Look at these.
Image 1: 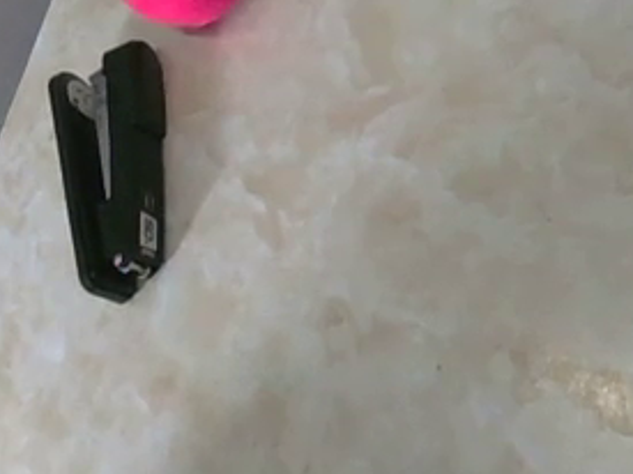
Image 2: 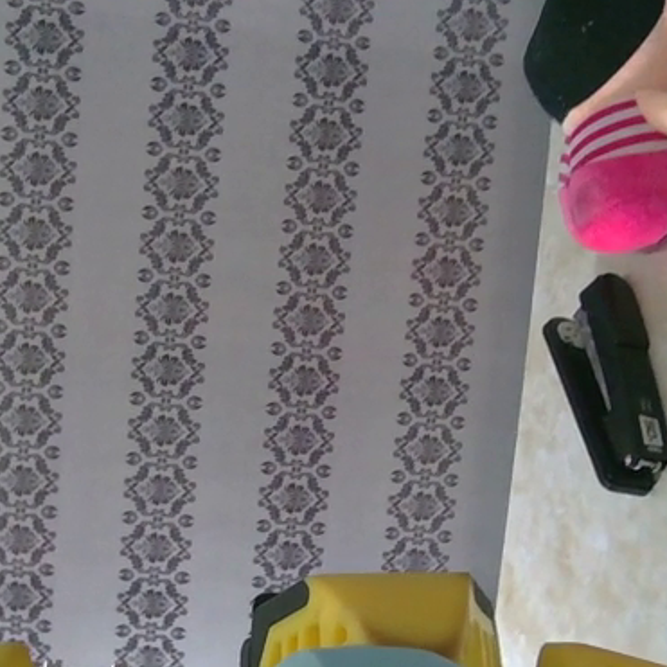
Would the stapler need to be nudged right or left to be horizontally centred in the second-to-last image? Right.
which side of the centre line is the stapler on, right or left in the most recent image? Right.
